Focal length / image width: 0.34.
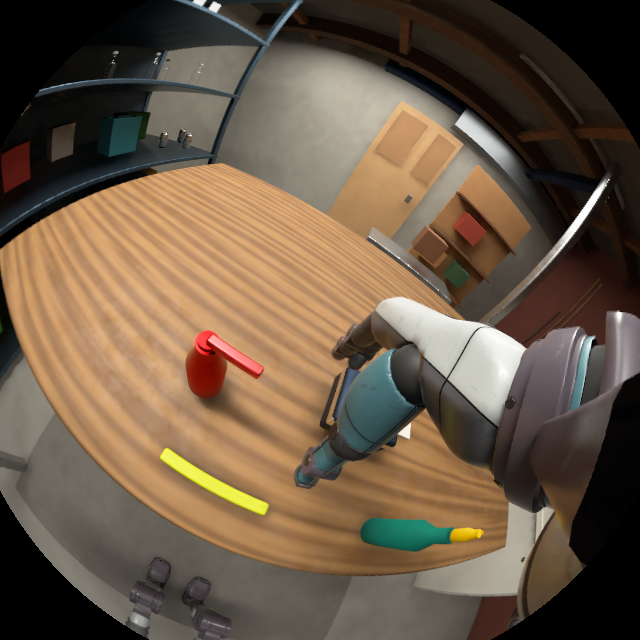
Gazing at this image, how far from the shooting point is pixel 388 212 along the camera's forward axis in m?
2.833

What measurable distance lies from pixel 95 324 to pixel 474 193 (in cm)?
286.0

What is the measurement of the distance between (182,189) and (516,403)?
41.93 inches

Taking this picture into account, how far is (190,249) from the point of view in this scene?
507mm

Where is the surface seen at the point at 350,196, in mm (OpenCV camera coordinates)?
(450, -1822, 2853)

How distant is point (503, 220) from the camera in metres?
1.672

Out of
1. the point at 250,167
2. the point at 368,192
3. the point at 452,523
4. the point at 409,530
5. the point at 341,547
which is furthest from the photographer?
the point at 250,167

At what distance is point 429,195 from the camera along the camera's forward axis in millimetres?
2516

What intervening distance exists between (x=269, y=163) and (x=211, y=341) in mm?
3730

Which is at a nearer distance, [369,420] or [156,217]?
[369,420]

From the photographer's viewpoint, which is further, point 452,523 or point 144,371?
point 452,523

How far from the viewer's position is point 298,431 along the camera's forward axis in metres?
0.363

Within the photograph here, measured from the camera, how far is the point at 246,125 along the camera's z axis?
8.078 ft

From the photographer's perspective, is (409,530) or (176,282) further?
(176,282)

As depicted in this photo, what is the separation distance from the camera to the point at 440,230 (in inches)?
80.89

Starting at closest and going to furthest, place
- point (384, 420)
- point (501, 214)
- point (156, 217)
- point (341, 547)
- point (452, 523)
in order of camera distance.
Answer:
point (384, 420) → point (341, 547) → point (452, 523) → point (156, 217) → point (501, 214)

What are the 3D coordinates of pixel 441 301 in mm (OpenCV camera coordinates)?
(739, -112, 1186)

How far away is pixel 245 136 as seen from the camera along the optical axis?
8.526ft

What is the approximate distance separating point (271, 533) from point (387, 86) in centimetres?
393.6

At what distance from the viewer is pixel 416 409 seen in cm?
8.7

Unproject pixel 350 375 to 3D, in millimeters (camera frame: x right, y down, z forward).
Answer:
(55, 101, 386)

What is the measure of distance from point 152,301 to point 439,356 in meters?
0.499

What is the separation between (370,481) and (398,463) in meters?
0.093
